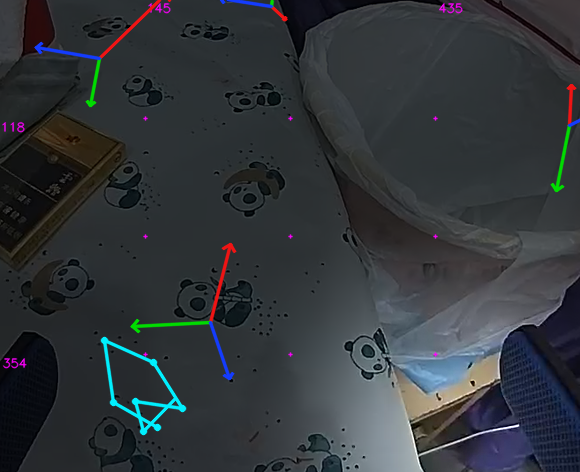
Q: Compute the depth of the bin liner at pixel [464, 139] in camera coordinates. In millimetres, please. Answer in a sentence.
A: In this image, the depth of the bin liner at pixel [464, 139] is roughly 500 mm.
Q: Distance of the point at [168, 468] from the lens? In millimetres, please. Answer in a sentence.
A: Looking through the camera, the point at [168, 468] is about 205 mm away.
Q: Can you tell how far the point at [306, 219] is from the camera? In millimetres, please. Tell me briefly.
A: The depth of the point at [306, 219] is 287 mm.
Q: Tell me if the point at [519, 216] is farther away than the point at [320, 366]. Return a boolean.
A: true
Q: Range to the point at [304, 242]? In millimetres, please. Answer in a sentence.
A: The distance from the camera to the point at [304, 242] comes out to 278 mm.
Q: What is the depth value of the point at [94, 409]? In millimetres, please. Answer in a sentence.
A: From the look of it, the point at [94, 409] is 216 mm from the camera.
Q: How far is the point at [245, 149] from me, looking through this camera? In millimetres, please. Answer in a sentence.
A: The distance from the camera to the point at [245, 149] comes out to 313 mm.
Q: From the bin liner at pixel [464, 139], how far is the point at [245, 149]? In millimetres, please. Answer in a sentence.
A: The estimated distance from the point at [245, 149] to the bin liner at pixel [464, 139] is 272 mm.
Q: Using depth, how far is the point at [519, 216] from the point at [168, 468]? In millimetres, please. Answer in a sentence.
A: The segment joining the point at [519, 216] and the point at [168, 468] has a length of 384 mm.
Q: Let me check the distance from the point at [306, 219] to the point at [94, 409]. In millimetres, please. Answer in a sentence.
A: The real-world distance between the point at [306, 219] and the point at [94, 409] is approximately 143 mm.
